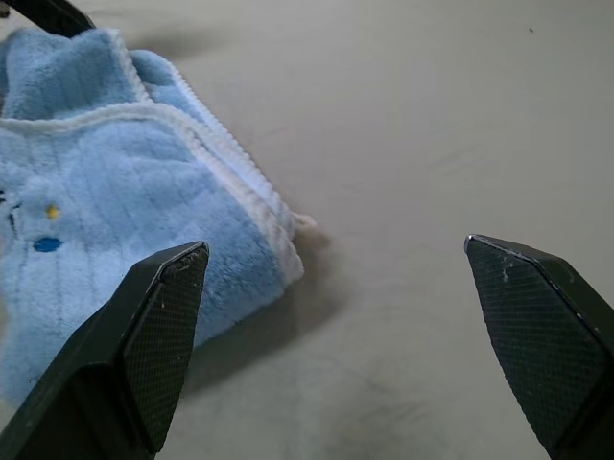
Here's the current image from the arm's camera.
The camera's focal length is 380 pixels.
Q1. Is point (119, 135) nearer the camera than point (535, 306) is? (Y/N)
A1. N

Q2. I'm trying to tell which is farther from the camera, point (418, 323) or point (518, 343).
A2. point (418, 323)

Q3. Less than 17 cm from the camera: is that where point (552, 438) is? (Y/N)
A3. Y

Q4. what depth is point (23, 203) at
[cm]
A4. 15.7

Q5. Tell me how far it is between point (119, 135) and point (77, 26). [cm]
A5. 13.0

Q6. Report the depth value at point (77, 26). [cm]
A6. 26.0

